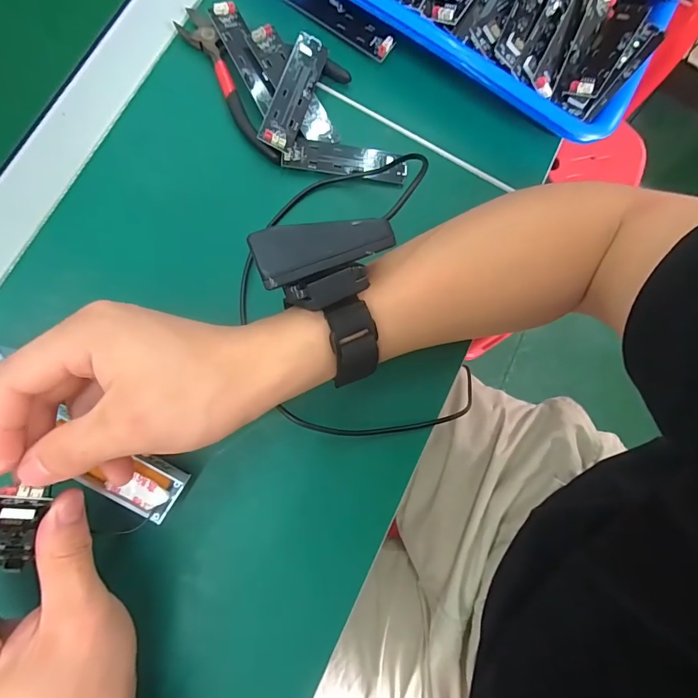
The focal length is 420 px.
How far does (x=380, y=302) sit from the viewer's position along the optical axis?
235mm

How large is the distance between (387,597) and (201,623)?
9.74 inches

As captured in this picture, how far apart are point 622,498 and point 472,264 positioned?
16.2 cm

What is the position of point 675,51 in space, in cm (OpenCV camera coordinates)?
(63.3, -57.6, 80.8)

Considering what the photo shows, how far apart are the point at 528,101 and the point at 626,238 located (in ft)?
0.489

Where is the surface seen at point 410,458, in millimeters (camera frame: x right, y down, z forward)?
(42, 75, 285)

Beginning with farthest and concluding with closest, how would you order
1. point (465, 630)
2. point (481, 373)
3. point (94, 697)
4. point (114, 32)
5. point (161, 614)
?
point (481, 373)
point (465, 630)
point (114, 32)
point (161, 614)
point (94, 697)

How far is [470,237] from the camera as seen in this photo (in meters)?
0.239

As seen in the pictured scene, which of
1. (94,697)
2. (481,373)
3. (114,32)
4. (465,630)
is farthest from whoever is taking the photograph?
(481,373)

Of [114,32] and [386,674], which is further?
[386,674]

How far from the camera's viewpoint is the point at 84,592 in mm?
193

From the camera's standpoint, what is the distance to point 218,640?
26.3 cm

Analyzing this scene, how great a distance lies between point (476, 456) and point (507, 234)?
0.847 ft

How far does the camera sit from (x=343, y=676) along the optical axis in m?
0.415

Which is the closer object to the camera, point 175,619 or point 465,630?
point 175,619

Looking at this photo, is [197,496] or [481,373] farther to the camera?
[481,373]

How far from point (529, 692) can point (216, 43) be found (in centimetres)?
46.1

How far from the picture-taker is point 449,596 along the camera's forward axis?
1.299ft

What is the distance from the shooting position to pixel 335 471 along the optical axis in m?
0.285

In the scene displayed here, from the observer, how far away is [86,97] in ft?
0.980

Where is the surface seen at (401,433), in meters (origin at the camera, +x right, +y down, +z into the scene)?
(0.036, 0.059, 0.290)

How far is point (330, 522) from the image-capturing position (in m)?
0.281

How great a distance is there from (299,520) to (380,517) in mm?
54
